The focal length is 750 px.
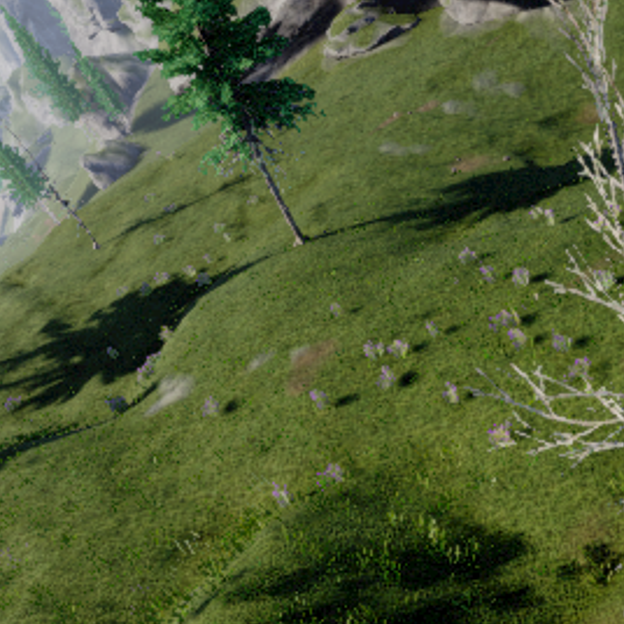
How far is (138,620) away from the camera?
18.3 m

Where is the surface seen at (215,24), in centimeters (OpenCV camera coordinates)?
(-291, -962, 2881)

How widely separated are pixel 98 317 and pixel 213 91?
47.0 ft

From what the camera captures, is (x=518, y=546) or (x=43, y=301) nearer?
(x=518, y=546)

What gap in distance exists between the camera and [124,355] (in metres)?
34.4

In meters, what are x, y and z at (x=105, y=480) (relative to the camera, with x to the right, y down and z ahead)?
(-5.86, 5.14, 23.37)

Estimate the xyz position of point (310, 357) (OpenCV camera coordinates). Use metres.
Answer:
(0.09, 1.53, 23.95)

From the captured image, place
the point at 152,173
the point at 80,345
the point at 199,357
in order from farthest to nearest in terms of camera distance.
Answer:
1. the point at 152,173
2. the point at 80,345
3. the point at 199,357

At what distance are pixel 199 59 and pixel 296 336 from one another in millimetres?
10147

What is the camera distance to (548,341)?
18877 mm

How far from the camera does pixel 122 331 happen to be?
120 ft

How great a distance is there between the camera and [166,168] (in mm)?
51281

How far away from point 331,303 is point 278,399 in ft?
13.6

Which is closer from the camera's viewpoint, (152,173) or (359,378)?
(359,378)

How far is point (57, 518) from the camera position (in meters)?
22.7

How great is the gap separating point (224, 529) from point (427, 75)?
1305 inches

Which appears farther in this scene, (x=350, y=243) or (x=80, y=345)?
(x=80, y=345)

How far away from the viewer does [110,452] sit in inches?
973

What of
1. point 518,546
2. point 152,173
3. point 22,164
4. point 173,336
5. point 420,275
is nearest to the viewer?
point 518,546

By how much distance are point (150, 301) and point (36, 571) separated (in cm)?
1824

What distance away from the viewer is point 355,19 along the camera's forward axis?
53.7 meters

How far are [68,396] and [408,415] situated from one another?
19.1 m

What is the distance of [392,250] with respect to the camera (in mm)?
29458
